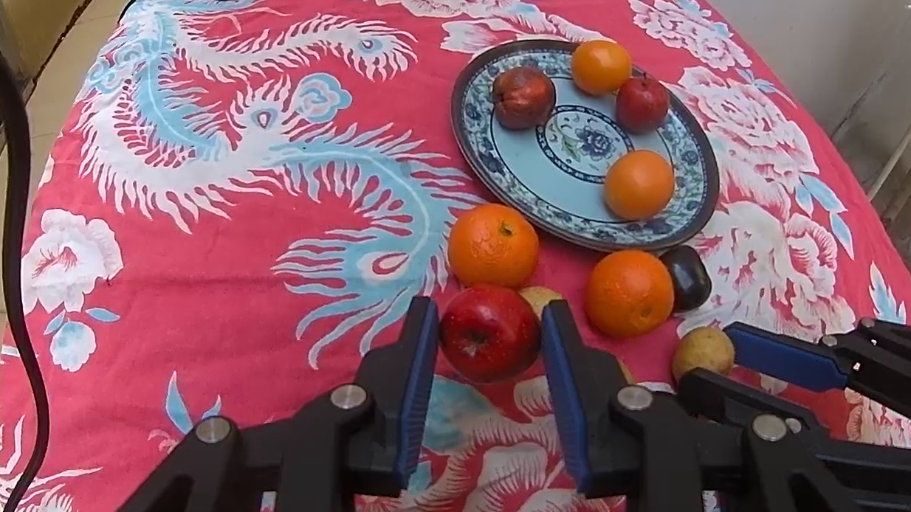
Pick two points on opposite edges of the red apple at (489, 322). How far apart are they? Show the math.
Real size ≈ 2.9 cm
Opposite edges: (489, 283), (489, 382)
Apparent size = 382 - 283 = 99 px
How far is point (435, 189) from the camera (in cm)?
20.2
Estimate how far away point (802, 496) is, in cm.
5.0
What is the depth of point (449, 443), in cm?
13.7
